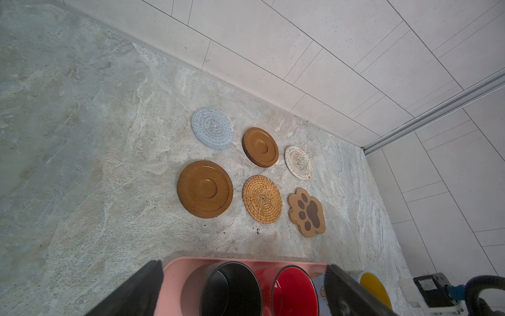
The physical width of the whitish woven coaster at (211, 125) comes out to 0.107 m.
